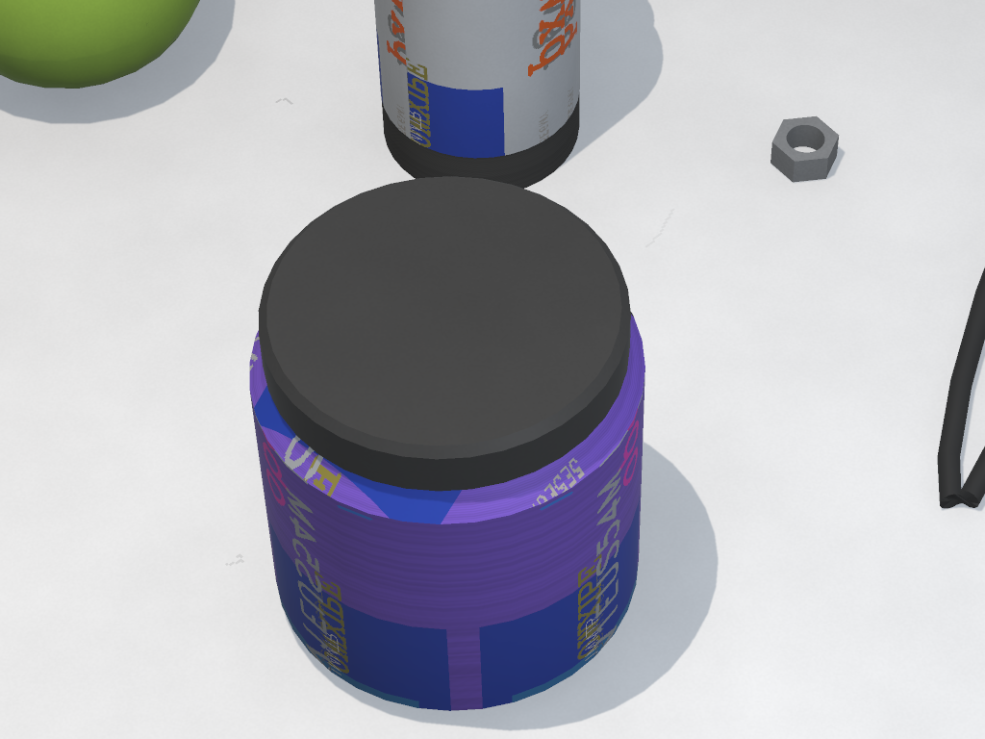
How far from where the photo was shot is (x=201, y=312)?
0.738 metres

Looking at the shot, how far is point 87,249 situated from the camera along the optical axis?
75.3 cm

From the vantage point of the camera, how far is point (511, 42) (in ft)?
2.362

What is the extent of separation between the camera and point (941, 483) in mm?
691

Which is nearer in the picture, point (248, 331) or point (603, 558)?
point (603, 558)

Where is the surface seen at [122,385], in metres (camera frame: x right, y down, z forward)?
(-0.096, 0.004, 0.722)

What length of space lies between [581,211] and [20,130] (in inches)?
6.29

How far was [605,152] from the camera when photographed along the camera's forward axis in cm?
77.2

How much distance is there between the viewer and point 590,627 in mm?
647

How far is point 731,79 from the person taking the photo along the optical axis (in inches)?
31.06

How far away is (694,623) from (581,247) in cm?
10.8

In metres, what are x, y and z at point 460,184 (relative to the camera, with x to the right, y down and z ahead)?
(-0.007, -0.042, 0.629)

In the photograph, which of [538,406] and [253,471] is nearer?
[538,406]

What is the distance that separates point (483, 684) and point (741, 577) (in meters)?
0.076

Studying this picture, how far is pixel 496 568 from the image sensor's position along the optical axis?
608 millimetres

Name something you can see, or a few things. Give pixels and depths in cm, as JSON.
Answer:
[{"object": "jar", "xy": [450, 441], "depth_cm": 58.2}]

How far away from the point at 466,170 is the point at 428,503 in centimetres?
18.1

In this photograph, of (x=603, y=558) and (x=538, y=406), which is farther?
(x=603, y=558)
